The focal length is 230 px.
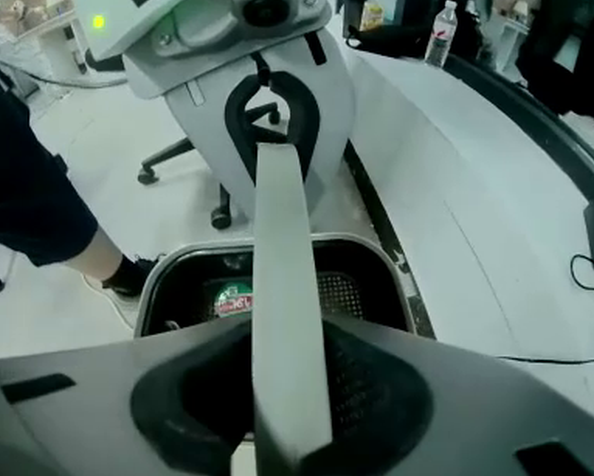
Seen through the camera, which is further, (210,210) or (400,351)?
(210,210)

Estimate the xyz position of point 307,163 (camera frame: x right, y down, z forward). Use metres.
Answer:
(0.006, -0.042, 0.127)

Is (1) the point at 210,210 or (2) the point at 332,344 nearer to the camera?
(2) the point at 332,344

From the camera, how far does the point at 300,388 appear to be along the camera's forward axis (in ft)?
0.25

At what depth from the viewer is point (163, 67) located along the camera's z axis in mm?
80

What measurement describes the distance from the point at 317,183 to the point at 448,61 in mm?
856

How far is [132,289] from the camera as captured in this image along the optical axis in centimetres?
49.4

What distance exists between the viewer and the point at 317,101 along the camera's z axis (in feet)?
0.35

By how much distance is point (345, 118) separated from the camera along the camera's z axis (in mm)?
114

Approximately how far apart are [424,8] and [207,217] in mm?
1126

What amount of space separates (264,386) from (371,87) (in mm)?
728

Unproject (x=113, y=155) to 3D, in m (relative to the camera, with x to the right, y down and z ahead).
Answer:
(-0.839, -0.344, 0.848)

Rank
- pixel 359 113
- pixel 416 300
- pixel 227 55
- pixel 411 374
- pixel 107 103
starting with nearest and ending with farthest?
pixel 411 374 → pixel 227 55 → pixel 416 300 → pixel 359 113 → pixel 107 103

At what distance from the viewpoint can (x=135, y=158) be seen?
0.84 metres

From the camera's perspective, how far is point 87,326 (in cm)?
50.3

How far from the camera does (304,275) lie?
99mm

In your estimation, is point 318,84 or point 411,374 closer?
point 411,374

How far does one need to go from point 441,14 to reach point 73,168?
5.239 ft

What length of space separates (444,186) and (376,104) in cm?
33.6

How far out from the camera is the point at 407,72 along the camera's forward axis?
0.53 m

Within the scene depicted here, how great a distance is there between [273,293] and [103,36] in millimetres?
119

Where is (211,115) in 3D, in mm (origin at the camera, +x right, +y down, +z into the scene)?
(-42, -60, 101)

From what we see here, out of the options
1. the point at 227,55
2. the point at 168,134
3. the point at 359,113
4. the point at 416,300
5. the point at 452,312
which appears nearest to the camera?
the point at 227,55
